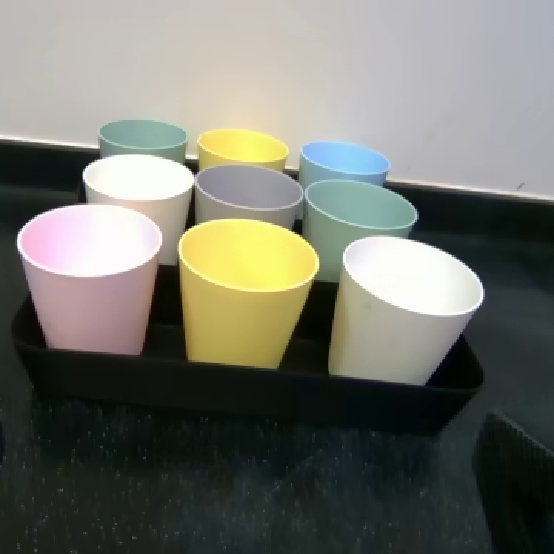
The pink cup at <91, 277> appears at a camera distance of 23.8 centimetres.
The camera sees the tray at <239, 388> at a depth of 26.8 centimetres.
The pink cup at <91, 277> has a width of 6.5 centimetres.
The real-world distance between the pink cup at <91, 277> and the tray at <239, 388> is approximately 9.8 centimetres.
